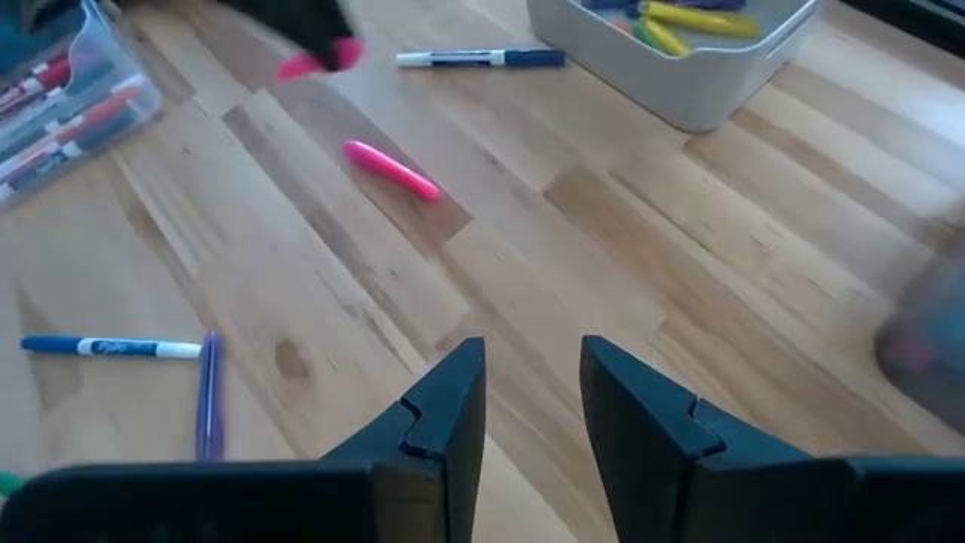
- If the purple marker at (x=208, y=424) stays put, which way does the pink marker at (x=364, y=156) go to reach it, right or left?
- Left
- vertically in the picture, does the pink marker at (x=364, y=156) go down or up to reach the purple marker at (x=208, y=424)?
- Down
- Would the gripper's fingertips stop short of the purple marker at (x=208, y=424) on a forward move of 8cm?
- Yes
- Would the fingertips undershoot the level of the pink marker at (x=364, y=156) were the gripper moved 14cm forward along its axis?
- Yes
